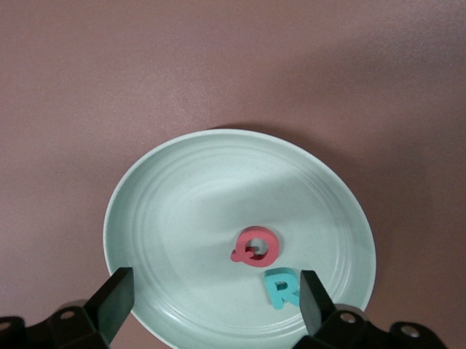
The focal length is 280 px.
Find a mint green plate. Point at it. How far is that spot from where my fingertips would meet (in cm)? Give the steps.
Where the fingertips would meet: pixel (217, 284), depth ≈ 16.4 cm
Mint green plate: pixel (182, 210), depth ≈ 22.5 cm
Ahead = object depth - fingertip depth = 22.5 - 16.4 = 6.1 cm
Right of the fingertips ≈ -3.2 cm
Down from the fingertips ≈ -3.6 cm
Distance = √(ahead² + right² + down²) = √(6.1² + (-3.2)² + (-3.6)²) = 7.8 cm
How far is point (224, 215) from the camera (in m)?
0.220
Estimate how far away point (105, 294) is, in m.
0.123
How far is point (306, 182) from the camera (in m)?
0.199
